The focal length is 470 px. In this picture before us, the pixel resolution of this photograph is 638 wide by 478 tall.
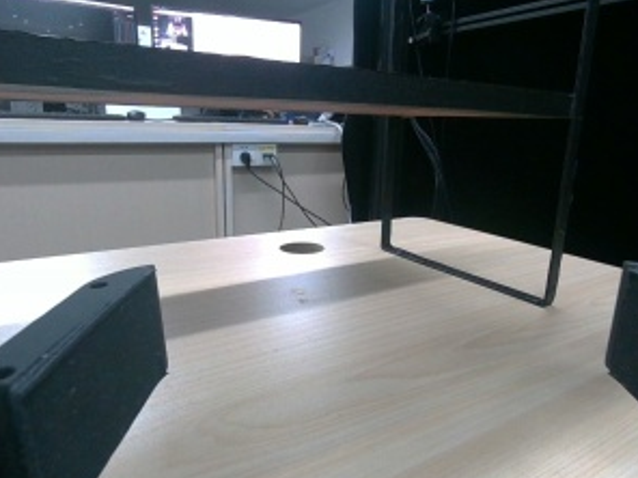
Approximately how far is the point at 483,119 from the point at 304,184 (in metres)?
0.777

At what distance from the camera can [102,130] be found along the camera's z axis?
4.786ft

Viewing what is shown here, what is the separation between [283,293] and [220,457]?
0.263m

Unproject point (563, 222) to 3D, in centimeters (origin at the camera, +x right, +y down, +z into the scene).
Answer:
(25.2, -1.7, 46.6)

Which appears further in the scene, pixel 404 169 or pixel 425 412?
pixel 404 169

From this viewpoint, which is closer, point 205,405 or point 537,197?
point 205,405

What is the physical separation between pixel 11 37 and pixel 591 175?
117.9 cm

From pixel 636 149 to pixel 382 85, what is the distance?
92.1 centimetres

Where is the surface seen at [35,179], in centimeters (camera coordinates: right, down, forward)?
(-82.6, -17.3, 140.4)

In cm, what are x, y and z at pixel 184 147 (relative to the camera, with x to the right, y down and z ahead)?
(-46.1, -31.5, 163.4)

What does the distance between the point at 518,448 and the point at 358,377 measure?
12.1 cm

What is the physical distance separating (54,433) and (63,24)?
6.871ft

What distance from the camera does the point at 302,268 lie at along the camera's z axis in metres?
0.614

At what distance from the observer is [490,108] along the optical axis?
431 millimetres

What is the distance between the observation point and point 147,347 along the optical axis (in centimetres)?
9.0

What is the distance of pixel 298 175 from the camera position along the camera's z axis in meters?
1.861

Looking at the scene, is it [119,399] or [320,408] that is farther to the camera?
[320,408]

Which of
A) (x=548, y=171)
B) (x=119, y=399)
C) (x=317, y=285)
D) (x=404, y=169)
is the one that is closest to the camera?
(x=119, y=399)

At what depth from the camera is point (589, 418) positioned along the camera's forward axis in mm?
300

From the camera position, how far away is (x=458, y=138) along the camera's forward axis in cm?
141.3

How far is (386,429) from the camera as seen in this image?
0.290 meters

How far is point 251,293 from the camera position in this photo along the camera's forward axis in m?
0.515

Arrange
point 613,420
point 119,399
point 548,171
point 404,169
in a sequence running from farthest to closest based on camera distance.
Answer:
point 404,169, point 548,171, point 613,420, point 119,399
